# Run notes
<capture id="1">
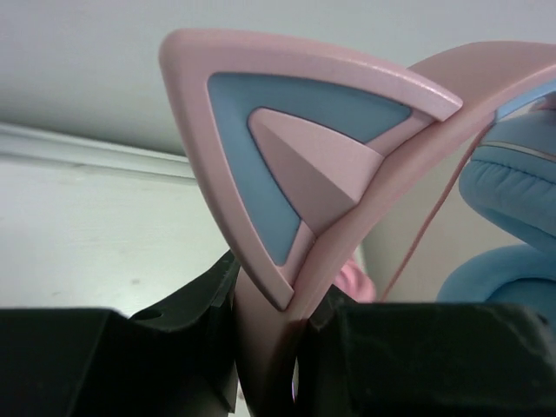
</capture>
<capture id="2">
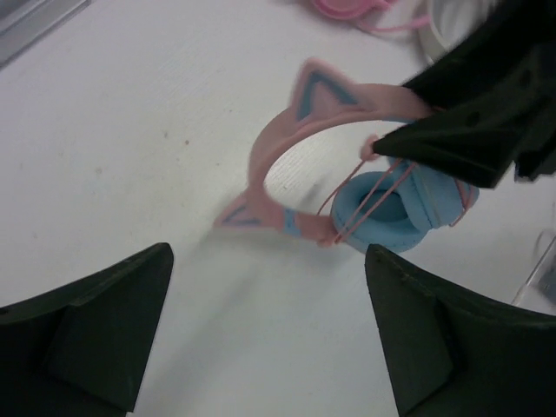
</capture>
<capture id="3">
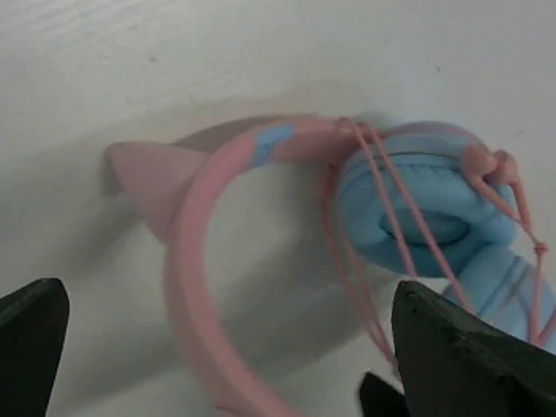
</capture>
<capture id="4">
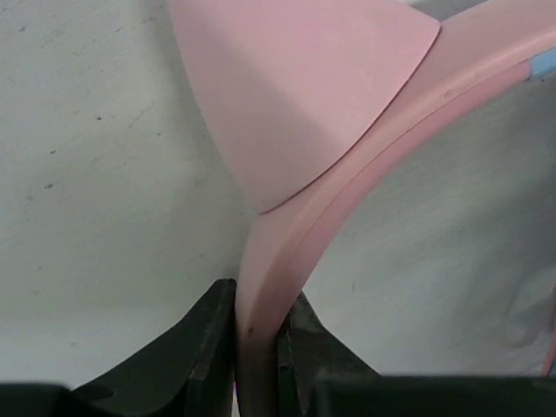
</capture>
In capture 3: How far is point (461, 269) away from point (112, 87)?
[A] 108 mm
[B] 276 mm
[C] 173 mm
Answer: [C] 173 mm
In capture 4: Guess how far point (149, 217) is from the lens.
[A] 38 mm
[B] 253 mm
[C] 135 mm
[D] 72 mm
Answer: [C] 135 mm
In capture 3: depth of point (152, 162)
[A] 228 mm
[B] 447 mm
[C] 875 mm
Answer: [A] 228 mm
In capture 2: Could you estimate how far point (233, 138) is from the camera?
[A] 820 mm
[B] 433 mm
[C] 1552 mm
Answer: [B] 433 mm
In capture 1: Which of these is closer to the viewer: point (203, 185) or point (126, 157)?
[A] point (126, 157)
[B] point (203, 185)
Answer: [B] point (203, 185)
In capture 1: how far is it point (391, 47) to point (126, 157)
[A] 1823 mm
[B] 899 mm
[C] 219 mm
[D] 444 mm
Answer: [D] 444 mm
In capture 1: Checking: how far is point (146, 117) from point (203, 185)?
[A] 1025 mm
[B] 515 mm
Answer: [B] 515 mm
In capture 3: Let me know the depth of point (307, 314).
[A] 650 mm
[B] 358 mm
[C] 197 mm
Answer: [B] 358 mm
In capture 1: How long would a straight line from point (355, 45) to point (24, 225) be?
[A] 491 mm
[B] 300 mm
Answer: [A] 491 mm
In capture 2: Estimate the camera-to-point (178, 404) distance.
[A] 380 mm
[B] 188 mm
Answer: [A] 380 mm
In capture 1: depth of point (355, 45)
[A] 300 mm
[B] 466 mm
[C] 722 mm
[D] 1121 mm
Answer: [B] 466 mm
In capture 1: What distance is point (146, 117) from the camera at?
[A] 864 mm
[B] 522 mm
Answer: [B] 522 mm
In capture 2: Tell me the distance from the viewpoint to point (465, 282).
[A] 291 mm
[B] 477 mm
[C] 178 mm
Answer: [B] 477 mm
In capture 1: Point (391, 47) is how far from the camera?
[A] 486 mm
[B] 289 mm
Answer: [A] 486 mm
